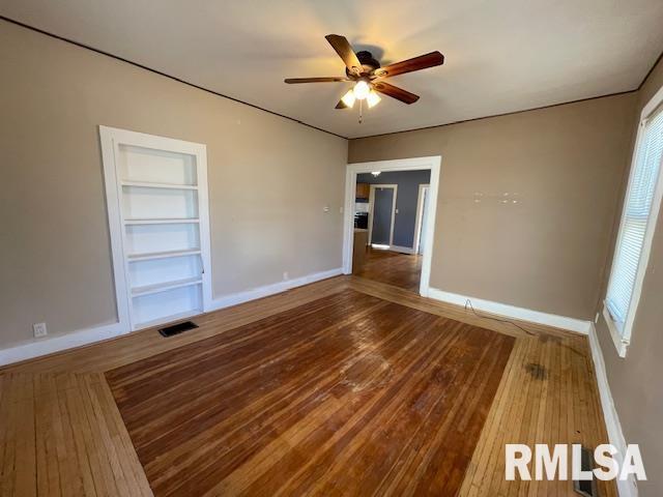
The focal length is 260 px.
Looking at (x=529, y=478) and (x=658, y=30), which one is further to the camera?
(x=658, y=30)

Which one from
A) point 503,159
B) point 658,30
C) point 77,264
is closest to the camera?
point 658,30

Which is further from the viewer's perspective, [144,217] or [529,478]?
[144,217]

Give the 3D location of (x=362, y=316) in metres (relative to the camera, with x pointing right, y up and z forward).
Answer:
(0.41, -0.90, 3.46)

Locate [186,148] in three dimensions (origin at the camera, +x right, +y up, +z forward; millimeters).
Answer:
(-1665, 1152, 2994)

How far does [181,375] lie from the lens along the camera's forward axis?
7.16ft

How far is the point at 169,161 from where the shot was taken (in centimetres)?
300

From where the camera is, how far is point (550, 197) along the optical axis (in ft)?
10.4

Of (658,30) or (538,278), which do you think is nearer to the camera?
(658,30)

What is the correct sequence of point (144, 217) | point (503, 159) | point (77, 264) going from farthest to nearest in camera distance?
point (503, 159) > point (144, 217) > point (77, 264)

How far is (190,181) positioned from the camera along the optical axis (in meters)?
3.18

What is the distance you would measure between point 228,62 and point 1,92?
1713mm

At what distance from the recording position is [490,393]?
207cm

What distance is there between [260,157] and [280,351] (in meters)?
2.63

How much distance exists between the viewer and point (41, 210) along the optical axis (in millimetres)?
2225

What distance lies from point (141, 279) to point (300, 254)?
7.61ft

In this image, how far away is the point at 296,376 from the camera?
221 cm

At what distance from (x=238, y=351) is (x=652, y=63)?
4.39 meters

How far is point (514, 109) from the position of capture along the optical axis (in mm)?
3225

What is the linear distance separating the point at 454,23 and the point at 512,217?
2553mm

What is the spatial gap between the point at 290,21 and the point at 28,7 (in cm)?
182

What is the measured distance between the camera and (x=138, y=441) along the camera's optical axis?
157cm

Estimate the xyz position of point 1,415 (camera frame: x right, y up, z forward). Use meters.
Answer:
(-2.17, -1.10, 1.71)
